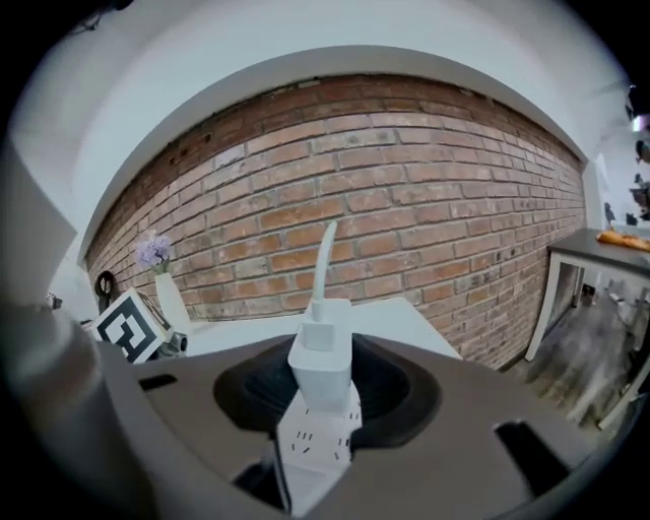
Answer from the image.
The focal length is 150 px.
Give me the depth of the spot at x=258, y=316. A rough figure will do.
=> Its depth is about 46 centimeters.
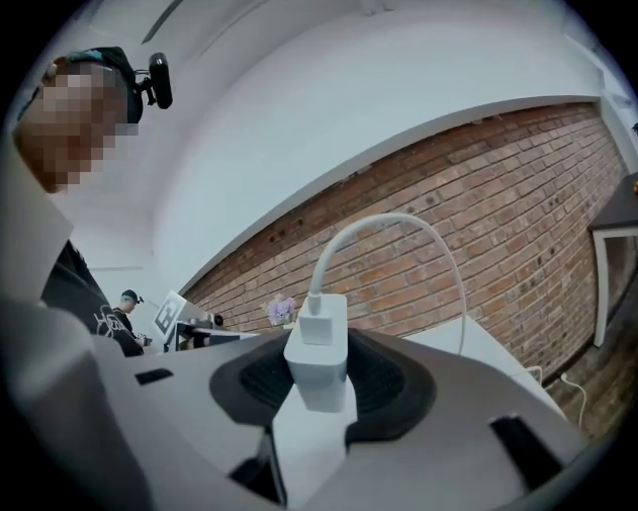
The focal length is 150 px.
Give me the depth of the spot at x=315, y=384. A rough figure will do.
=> Its depth is about 9 centimeters.
